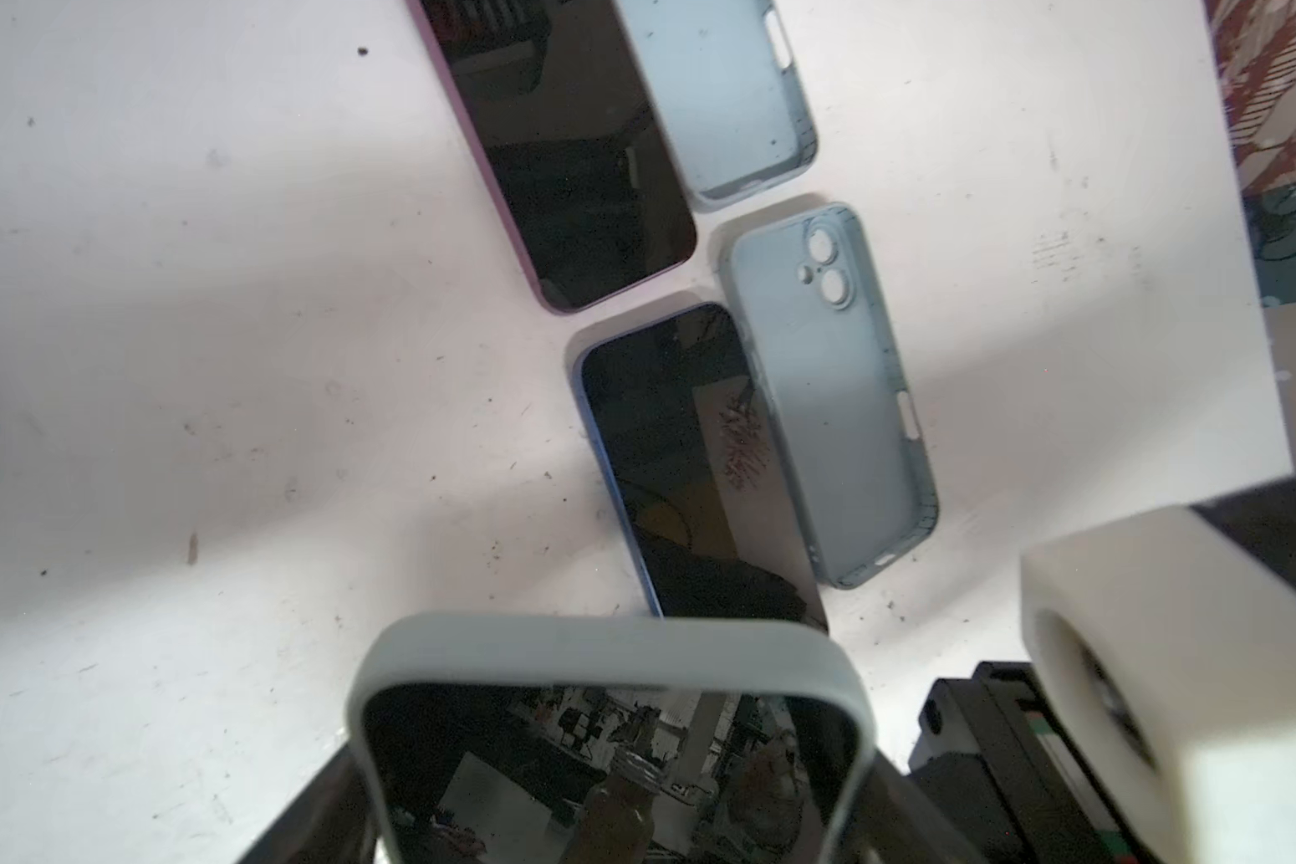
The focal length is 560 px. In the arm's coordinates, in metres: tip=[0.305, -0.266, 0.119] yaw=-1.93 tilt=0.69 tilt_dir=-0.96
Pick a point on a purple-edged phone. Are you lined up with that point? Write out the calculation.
Purple-edged phone: pixel (549, 120)
Spot straight below the gripper: (603, 757)
Gap right in the image ≈ 0.021 m (measured in the arm's xy plane; from this camera angle, the point appears left of the landing spot)
Gap up in the image ≈ 0.163 m
Image right, in the arm's axes = (cos(yaw), sin(yaw)) = (cos(-1.93), sin(-1.93)) = (-0.352, -0.936)
Image up, in the arm's axes = (-sin(yaw), cos(yaw)) = (0.936, -0.352)
Move = gap right × image right + gap up × image up = 0.021 × (-0.352, -0.936) + 0.163 × (0.936, -0.352) = (0.145, -0.077) m
Target = tip + move = (0.305, -0.266) + (0.145, -0.077) = (0.450, -0.343) m
Distance to move = √(0.145² + (-0.077)²) = 0.164 m
Lined up (within 0.02 m)? 0.164 ≥ 0.02, so no
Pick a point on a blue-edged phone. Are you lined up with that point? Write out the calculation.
Blue-edged phone: pixel (700, 467)
Spot straight below the gripper: (603, 757)
Gap right in the image ≈ 0.083 m
Gap up in the image ≈ 0.049 m
Image right, in the arm's axes = (cos(yaw), sin(yaw)) = (cos(-1.93), sin(-1.93)) = (-0.352, -0.936)
Image up, in the arm's axes = (-sin(yaw), cos(yaw)) = (0.936, -0.352)
Move = gap right × image right + gap up × image up = 0.083 × (-0.352, -0.936) + 0.049 × (0.936, -0.352) = (0.017, -0.095) m
Target = tip + move = (0.305, -0.266) + (0.017, -0.095) = (0.322, -0.361) m
Distance to move = √(0.017² + (-0.095)²) = 0.097 m
Lined up (within 0.02 m)? 0.097 ≥ 0.02, so no
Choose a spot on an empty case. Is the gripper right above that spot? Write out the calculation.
Empty case: pixel (838, 401)
Spot straight below the gripper: (603, 757)
Gap right in the image ≈ 0.161 m
Gap up in the image ≈ 0.078 m
Image right, in the arm's axes = (cos(yaw), sin(yaw)) = (cos(-1.93), sin(-1.93)) = (-0.352, -0.936)
Image up, in the arm's axes = (-sin(yaw), cos(yaw)) = (0.936, -0.352)
Move = gap right × image right + gap up × image up = 0.161 × (-0.352, -0.936) + 0.078 × (0.936, -0.352) = (0.016, -0.178) m
Target = tip + move = (0.305, -0.266) + (0.016, -0.178) = (0.321, -0.444) m
Distance to move = √(0.016² + (-0.178)²) = 0.179 m
Lined up (within 0.02 m)? 0.179 ≥ 0.02, so no
